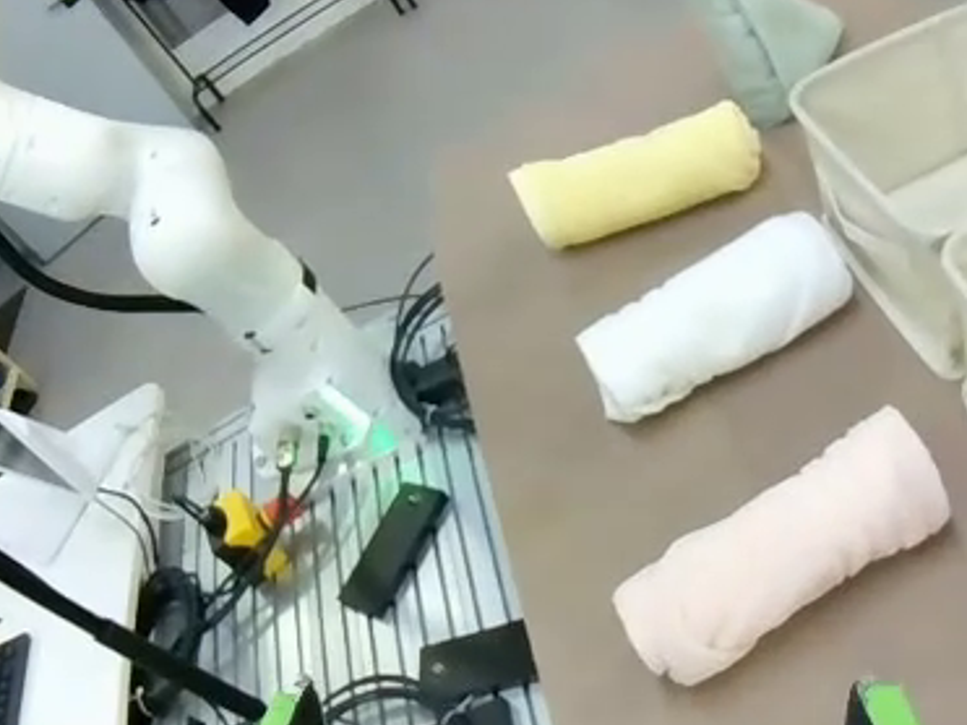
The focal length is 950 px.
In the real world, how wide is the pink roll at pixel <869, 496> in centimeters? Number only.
7.0
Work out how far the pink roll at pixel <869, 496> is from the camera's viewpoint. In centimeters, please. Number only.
54.0
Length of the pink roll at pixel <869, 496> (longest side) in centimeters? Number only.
21.2
